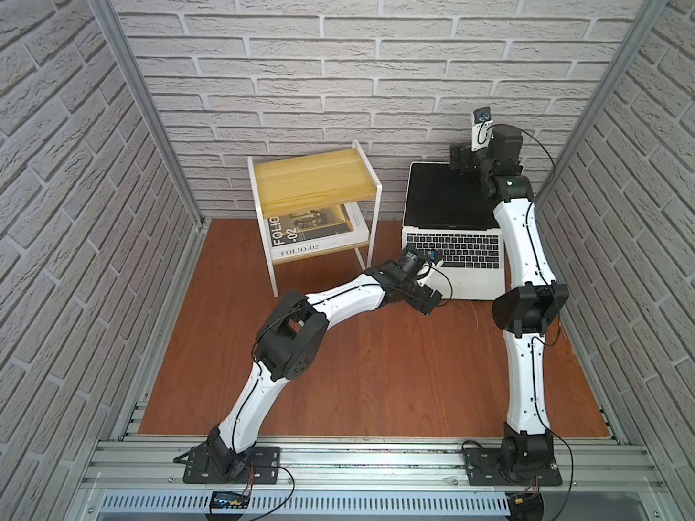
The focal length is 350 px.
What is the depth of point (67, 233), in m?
0.674
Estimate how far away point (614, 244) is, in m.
0.869
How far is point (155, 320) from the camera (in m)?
1.014
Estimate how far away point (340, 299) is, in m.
0.621
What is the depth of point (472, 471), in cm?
74.7
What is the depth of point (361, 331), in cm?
96.4
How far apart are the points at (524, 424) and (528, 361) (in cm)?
12.0
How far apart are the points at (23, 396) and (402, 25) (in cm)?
104.8
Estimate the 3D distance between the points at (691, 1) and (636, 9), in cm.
10.8
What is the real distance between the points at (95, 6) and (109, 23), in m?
0.034
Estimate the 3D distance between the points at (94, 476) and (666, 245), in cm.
130.7
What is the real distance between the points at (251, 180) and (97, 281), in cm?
40.3
